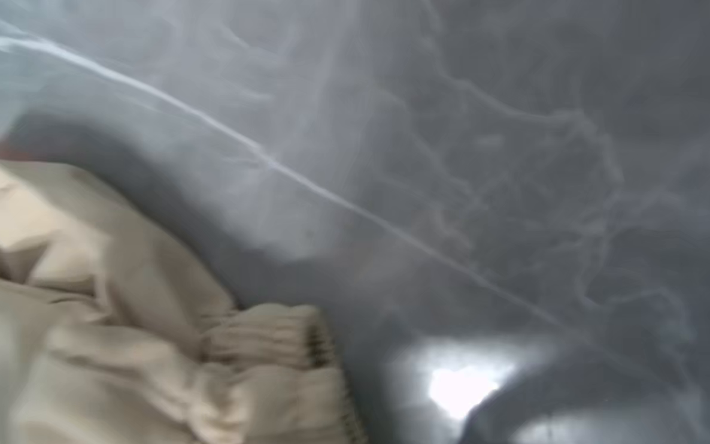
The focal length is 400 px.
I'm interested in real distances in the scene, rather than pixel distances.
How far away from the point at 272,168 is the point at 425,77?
1.80 inches

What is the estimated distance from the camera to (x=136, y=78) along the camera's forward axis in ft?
0.42

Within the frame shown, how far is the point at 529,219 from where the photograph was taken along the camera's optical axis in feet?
0.25

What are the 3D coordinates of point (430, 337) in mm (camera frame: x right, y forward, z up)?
(18, 93, -26)

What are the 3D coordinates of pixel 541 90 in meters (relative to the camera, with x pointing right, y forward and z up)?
(0.031, 0.070, 0.020)

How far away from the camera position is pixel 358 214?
0.10 m

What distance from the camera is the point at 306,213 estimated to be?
0.10m

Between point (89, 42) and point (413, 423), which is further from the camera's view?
point (89, 42)

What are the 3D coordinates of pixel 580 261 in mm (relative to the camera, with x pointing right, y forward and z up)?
(40, 73, -7)

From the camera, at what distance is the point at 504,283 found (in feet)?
0.27

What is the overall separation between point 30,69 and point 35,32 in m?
0.02

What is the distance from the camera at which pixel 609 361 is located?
0.07 m

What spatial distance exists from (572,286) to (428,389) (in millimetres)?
41

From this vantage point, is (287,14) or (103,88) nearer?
(287,14)

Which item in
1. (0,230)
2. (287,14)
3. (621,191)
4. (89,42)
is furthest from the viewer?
(0,230)

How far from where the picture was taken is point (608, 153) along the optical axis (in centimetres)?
6.7

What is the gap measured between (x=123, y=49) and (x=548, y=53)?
12.1cm

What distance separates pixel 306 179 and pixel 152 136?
2.47 inches

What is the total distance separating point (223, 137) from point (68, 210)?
0.07 metres

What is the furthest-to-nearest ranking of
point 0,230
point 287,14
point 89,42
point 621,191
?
point 0,230 > point 89,42 > point 287,14 > point 621,191

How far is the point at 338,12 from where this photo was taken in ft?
0.28

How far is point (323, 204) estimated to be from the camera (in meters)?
0.10

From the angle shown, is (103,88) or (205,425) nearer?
(205,425)
